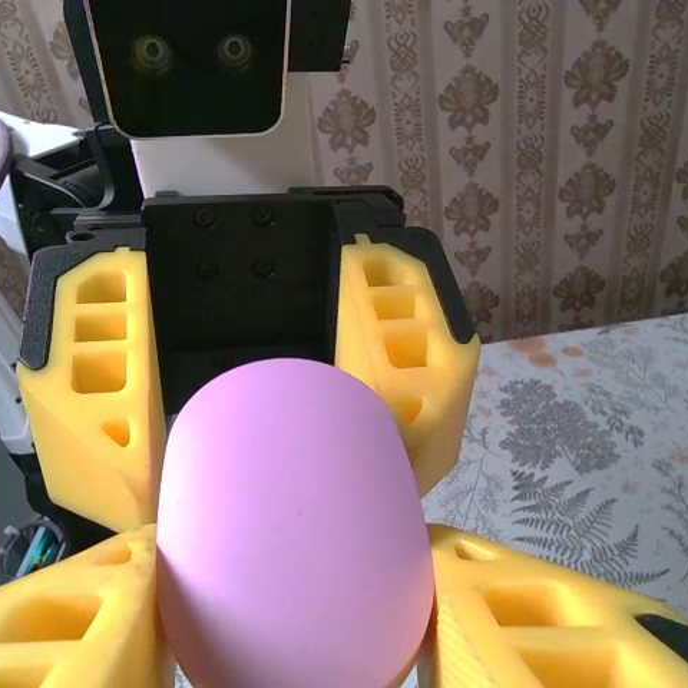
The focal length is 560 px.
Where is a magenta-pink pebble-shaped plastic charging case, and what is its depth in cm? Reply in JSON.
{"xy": [297, 584], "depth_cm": 7.6}
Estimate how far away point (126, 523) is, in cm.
10.2
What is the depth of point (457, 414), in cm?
11.5
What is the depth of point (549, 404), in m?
0.607
